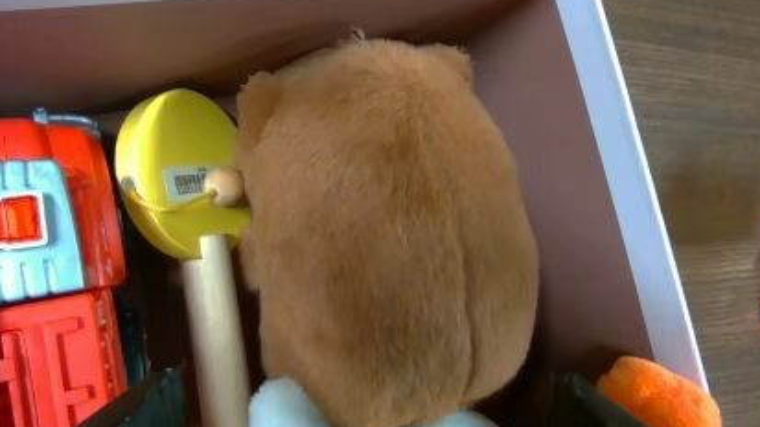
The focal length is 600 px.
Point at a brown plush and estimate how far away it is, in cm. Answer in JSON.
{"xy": [391, 264], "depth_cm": 13.8}
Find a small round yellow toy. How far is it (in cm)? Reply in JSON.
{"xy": [181, 190], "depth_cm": 16.6}
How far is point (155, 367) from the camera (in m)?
0.179
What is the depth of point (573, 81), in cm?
16.4
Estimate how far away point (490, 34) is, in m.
0.188
